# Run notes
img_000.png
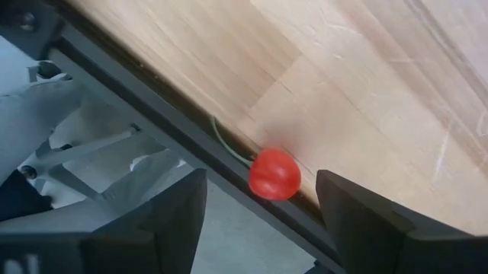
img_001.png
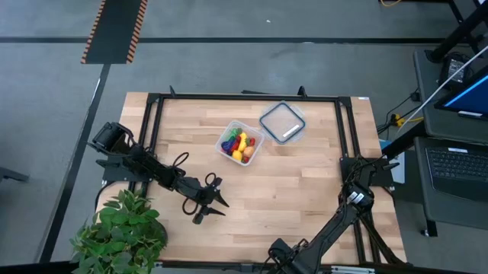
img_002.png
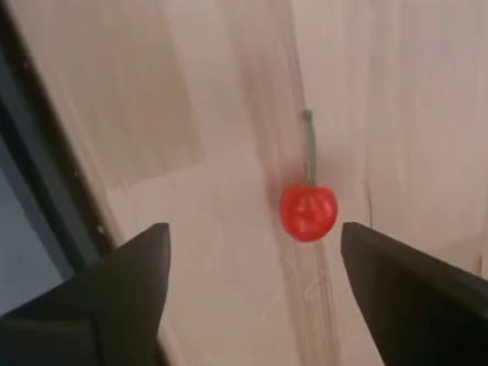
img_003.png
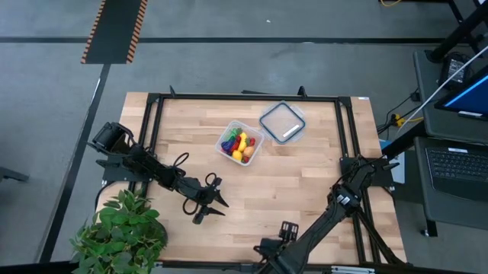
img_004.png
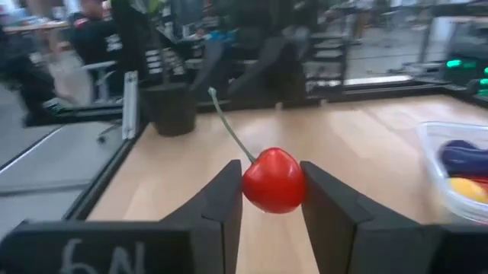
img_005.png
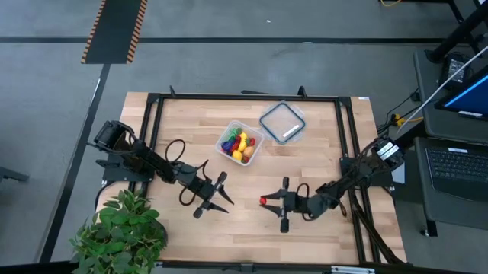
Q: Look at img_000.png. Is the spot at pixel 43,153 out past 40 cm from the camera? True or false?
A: True
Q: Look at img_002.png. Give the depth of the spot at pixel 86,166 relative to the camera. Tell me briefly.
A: Depth: 14.6 cm.
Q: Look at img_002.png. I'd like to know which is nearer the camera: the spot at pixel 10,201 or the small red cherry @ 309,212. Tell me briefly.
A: The small red cherry @ 309,212, by the look of it.
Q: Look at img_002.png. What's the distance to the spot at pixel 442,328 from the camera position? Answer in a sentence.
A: It's roughly 6.7 cm from the lens.
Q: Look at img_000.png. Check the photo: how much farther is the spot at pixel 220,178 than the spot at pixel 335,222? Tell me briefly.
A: About 4.7 cm further away.
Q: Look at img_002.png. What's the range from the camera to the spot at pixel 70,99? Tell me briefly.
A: Roughly 13.4 cm from the viewpoint.
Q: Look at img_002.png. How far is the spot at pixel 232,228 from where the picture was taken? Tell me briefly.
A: 17.2 cm or so.
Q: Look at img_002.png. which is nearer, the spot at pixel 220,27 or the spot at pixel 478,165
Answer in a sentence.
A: I'd say the spot at pixel 220,27.
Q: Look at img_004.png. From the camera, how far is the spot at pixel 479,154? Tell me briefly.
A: Roughly 27.2 cm.
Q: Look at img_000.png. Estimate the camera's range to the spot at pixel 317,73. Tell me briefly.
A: About 11.5 cm from the camera.
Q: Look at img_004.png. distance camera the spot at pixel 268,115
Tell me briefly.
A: 55.8 cm.
